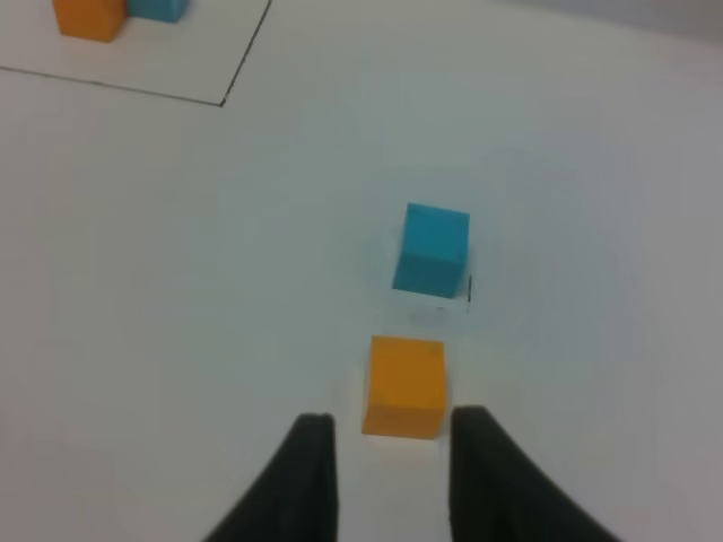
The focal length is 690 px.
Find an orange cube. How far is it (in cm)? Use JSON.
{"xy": [406, 386], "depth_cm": 35.0}
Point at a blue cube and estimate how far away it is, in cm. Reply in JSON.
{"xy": [432, 248], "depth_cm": 41.2}
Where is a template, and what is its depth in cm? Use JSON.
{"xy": [90, 18], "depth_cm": 54.6}
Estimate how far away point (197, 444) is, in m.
0.360
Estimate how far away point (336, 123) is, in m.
0.535
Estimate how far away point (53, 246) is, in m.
0.430
